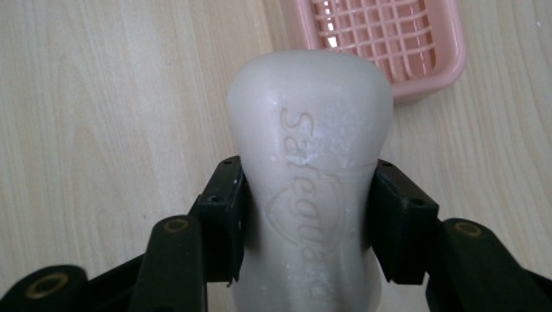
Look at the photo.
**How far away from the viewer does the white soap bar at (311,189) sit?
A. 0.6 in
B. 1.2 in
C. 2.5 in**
C

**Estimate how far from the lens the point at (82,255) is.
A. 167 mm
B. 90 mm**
A

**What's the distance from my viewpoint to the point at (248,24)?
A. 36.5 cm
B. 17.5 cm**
B

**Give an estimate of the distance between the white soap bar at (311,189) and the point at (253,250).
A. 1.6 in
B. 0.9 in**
B

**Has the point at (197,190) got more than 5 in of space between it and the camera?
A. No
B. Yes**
B

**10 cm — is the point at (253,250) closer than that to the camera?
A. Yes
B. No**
A

